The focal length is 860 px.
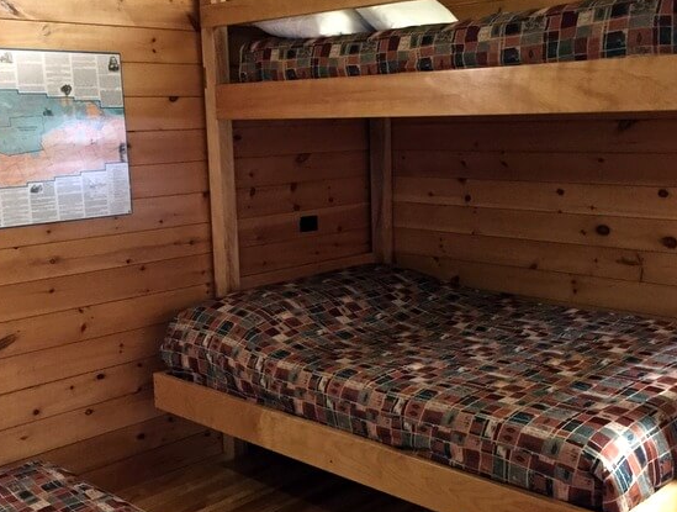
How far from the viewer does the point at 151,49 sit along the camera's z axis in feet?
9.32

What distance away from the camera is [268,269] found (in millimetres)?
3281

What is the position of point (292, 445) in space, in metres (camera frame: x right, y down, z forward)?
(-0.13, 0.54, 2.44)

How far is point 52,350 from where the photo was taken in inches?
106

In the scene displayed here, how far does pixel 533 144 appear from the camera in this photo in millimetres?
3152

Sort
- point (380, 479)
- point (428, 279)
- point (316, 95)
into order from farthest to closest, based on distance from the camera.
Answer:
point (428, 279) > point (316, 95) > point (380, 479)

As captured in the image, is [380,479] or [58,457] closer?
[380,479]

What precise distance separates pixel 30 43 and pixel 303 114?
835mm

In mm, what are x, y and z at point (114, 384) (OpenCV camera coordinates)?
(-748, 427, 2864)

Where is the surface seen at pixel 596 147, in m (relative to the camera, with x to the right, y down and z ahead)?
(0.89, -0.38, 2.98)

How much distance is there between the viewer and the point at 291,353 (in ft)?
8.39

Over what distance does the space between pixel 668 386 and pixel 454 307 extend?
1083 mm

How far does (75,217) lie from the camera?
106 inches

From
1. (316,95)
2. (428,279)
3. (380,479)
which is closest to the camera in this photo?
(380,479)

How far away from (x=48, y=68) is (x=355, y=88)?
0.93 metres

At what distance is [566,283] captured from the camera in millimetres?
3127

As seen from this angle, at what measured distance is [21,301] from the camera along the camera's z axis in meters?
2.59

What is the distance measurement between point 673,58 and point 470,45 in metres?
0.56

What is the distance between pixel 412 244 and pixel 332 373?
1.35m

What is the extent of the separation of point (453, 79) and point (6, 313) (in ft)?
4.83

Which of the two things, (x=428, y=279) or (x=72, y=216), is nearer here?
(x=72, y=216)

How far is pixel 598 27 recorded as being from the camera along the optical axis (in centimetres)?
200

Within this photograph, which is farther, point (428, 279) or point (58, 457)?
point (428, 279)
